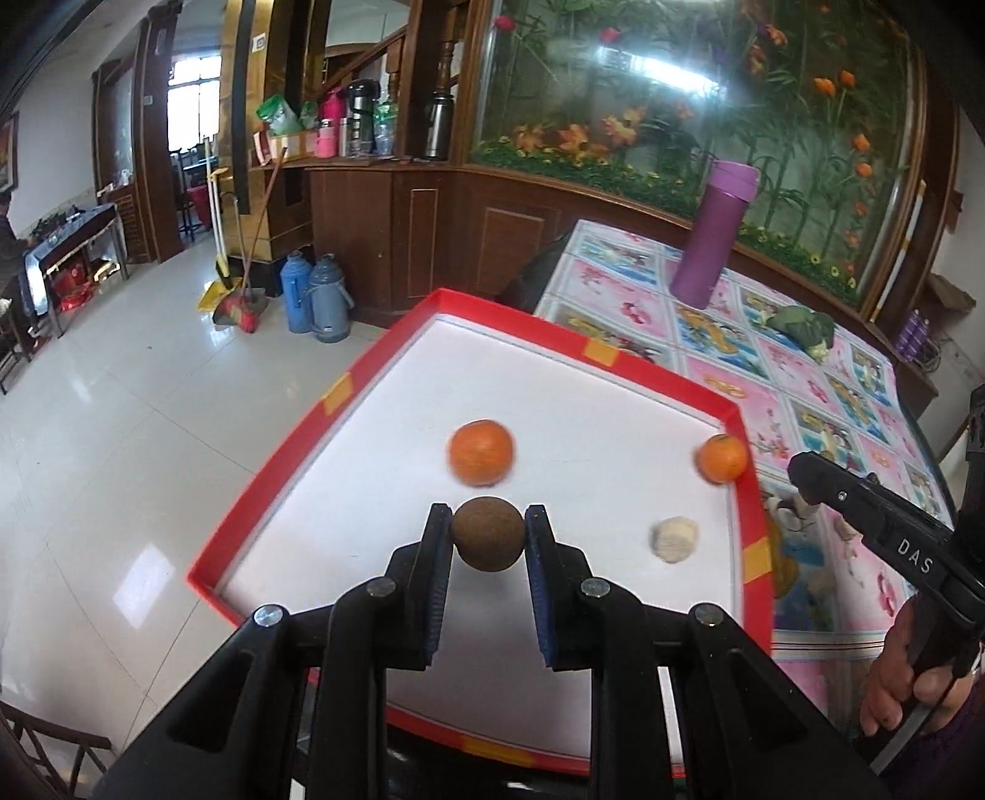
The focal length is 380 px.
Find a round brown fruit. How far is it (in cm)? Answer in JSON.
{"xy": [487, 526], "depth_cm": 11.5}
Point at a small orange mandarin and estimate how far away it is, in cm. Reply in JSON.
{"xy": [723, 456], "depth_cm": 21.8}
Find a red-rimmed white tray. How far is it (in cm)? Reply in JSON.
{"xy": [607, 429], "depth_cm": 24.9}
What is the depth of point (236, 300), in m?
1.562
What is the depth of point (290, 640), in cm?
6.1
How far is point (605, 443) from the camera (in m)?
0.239
